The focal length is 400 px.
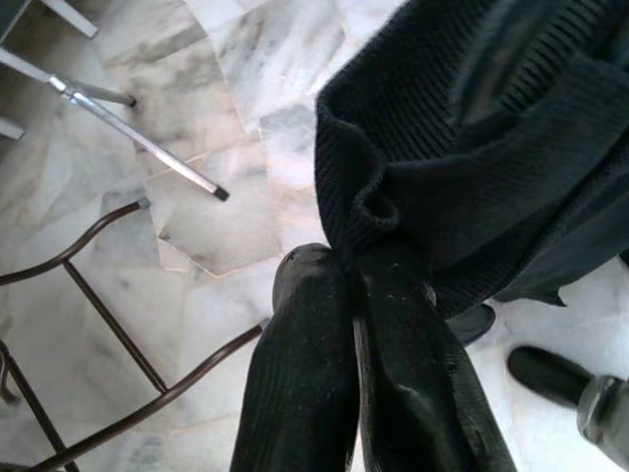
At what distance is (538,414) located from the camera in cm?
62.6

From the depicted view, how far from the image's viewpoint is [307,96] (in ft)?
2.940

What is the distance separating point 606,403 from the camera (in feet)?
1.349

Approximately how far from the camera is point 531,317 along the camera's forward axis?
0.659m

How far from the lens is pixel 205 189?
2.962 ft

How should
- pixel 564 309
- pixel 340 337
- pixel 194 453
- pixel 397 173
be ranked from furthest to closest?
pixel 194 453, pixel 564 309, pixel 397 173, pixel 340 337

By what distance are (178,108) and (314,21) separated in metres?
0.408

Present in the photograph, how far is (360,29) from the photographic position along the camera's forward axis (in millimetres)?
882

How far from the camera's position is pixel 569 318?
2.100 feet

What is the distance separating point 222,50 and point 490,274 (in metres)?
1.072

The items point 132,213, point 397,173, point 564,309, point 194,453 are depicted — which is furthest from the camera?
point 132,213

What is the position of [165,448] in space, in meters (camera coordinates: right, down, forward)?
(-0.330, 0.459, 0.848)

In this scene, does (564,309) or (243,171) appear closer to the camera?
(564,309)

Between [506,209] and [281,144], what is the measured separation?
2.781ft

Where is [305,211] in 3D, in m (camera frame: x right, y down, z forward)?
(-0.029, -0.050, 0.844)

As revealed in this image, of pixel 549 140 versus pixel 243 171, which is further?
pixel 243 171

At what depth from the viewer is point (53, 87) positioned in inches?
28.24

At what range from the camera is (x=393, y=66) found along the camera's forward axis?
0.092 m

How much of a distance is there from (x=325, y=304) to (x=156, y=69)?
120.8 centimetres

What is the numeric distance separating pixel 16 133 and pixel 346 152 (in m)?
1.505

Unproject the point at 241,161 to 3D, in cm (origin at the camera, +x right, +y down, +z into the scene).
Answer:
(-18.1, -17.1, 92.5)

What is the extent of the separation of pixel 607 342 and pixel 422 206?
0.702 m

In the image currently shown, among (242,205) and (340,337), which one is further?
(242,205)
